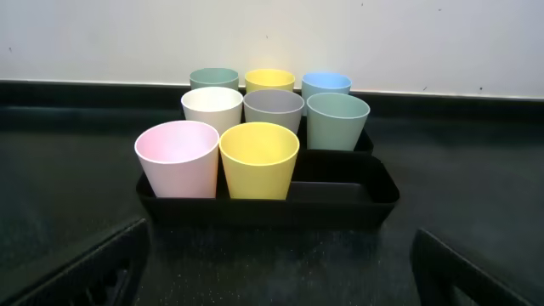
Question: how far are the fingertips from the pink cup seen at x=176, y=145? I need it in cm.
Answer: Approximately 21.9 centimeters.

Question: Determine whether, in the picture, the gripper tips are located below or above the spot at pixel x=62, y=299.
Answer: Above.

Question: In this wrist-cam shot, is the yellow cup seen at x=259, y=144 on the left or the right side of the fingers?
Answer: Left.

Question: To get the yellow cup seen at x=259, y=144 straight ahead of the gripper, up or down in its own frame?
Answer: Down.

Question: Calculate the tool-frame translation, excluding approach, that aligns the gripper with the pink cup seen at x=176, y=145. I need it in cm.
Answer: 10.7 centimeters to the left; 4.8 centimeters down.

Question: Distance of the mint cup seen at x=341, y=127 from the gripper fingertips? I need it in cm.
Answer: Approximately 25.1 centimeters.

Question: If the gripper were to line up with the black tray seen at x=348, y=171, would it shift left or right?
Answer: Right.

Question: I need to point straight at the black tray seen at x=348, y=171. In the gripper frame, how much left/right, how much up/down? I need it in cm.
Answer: 8.5 centimeters to the right; 9.1 centimeters down.

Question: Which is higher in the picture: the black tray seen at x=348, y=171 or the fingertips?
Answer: The black tray seen at x=348, y=171.

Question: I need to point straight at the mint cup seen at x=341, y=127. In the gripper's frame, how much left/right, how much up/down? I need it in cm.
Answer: 7.3 centimeters to the right; 4.3 centimeters down.

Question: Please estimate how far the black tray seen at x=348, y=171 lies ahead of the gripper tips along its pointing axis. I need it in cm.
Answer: Approximately 22.0 centimeters.

